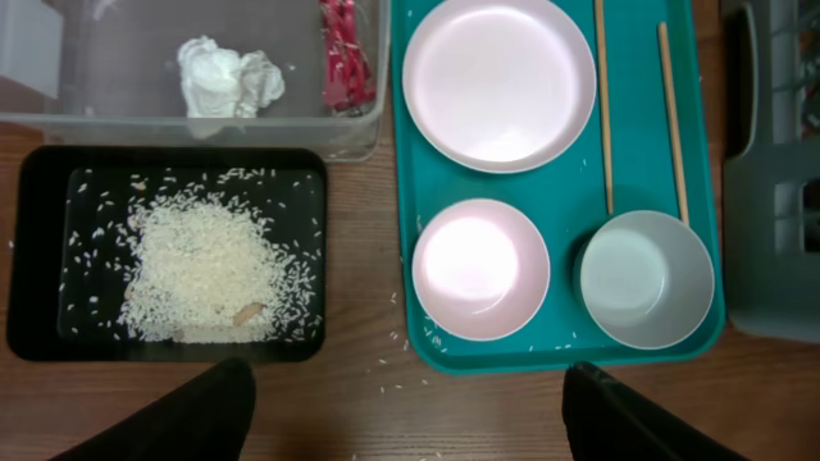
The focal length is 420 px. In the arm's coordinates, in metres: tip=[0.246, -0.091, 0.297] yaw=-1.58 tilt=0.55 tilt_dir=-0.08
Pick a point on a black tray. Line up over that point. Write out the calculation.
Black tray: pixel (55, 333)
Spot straight below the gripper: (395, 294)
Offset right in the image ~ -0.317 m
Offset up in the image ~ -0.040 m
Image right, in the arm's axes = (cos(yaw), sin(yaw)) = (cos(-1.58), sin(-1.58)) = (-0.009, -1.000)
Image up, in the arm's axes = (-sin(yaw), cos(yaw)) = (1.000, -0.009)
Move = offset right * image right + offset up * image up = -0.317 * (-0.009, -1.000) + (-0.040) * (1.000, -0.009) = (-0.037, 0.317) m
Target = tip + move = (0.246, -0.091) + (-0.037, 0.317) = (0.209, 0.226) m
Length of the move = sqrt((-0.037)**2 + 0.317**2) = 0.319 m
Lined up before the move (within 0.02 m)? 0.319 >= 0.02, so no
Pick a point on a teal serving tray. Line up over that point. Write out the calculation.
Teal serving tray: pixel (556, 192)
Spot straight below the gripper: (395, 294)
Offset right in the image ~ 0.157 m
Offset up in the image ~ 0.102 m
Image right, in the arm's axes = (cos(yaw), sin(yaw)) = (cos(-1.58), sin(-1.58)) = (-0.009, -1.000)
Image up, in the arm's axes = (-sin(yaw), cos(yaw)) = (1.000, -0.009)
Move = offset right * image right + offset up * image up = 0.157 * (-0.009, -1.000) + 0.102 * (1.000, -0.009) = (0.101, -0.158) m
Target = tip + move = (0.246, -0.091) + (0.101, -0.158) = (0.347, -0.249) m
Length of the move = sqrt(0.101**2 + (-0.158)**2) = 0.188 m
Lined up before the move (within 0.02 m)? 0.188 >= 0.02, so no
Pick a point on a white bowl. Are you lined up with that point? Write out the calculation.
White bowl: pixel (500, 78)
Spot straight below the gripper: (395, 294)
Offset right in the image ~ 0.100 m
Offset up in the image ~ 0.215 m
Image right, in the arm's axes = (cos(yaw), sin(yaw)) = (cos(-1.58), sin(-1.58)) = (-0.009, -1.000)
Image up, in the arm's axes = (-sin(yaw), cos(yaw)) = (1.000, -0.009)
Move = offset right * image right + offset up * image up = 0.100 * (-0.009, -1.000) + 0.215 * (1.000, -0.009) = (0.214, -0.102) m
Target = tip + move = (0.246, -0.091) + (0.214, -0.102) = (0.460, -0.193) m
Length of the move = sqrt(0.214**2 + (-0.102)**2) = 0.237 m
Lined up (within 0.02 m)? 0.237 >= 0.02, so no
